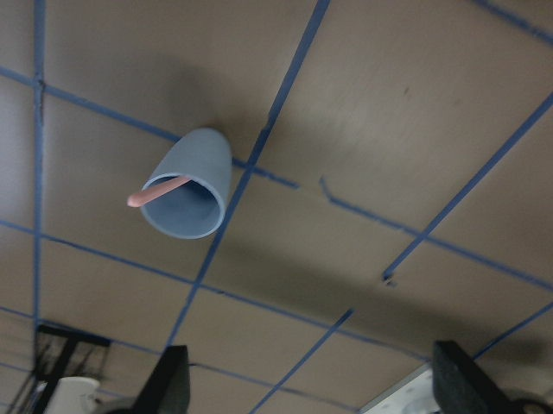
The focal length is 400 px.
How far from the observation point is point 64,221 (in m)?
0.548

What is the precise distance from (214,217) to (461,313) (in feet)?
1.452

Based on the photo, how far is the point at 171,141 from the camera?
0.449 metres

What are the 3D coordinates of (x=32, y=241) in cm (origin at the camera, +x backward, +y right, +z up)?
(-58.0, -36.3, -5.3)

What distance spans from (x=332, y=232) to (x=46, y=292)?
491mm

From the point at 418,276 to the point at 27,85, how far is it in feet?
1.761

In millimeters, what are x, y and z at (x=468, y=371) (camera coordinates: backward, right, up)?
(-122, 57, -51)

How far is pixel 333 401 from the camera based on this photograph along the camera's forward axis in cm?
85.1

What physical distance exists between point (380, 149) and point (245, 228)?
0.204 metres

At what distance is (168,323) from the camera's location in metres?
0.699

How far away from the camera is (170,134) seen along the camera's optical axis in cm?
44.4

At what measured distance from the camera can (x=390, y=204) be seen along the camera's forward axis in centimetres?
48.7

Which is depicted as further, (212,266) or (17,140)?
(212,266)

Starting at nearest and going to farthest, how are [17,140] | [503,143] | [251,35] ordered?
[251,35]
[503,143]
[17,140]

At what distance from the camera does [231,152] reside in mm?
453

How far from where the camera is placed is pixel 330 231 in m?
0.523

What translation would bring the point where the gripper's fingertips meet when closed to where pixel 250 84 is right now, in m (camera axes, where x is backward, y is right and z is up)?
(-0.239, -0.042, 0.179)

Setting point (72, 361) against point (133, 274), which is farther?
point (72, 361)

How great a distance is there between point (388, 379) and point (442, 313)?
0.763ft

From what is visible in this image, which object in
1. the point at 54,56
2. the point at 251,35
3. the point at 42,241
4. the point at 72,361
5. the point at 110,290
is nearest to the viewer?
the point at 251,35

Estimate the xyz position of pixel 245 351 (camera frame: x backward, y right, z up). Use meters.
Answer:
(-0.741, -0.066, -0.273)

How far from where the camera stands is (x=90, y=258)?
0.596 metres

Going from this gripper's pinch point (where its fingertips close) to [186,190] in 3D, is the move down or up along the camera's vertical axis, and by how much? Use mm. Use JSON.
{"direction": "up", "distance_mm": 75}

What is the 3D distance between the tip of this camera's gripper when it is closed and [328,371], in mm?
668

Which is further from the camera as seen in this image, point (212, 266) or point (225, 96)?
point (212, 266)

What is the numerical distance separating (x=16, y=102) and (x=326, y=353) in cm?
60.8

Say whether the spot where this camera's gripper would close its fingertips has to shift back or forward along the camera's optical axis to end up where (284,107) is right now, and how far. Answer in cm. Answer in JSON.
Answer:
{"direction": "forward", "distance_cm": 25.2}
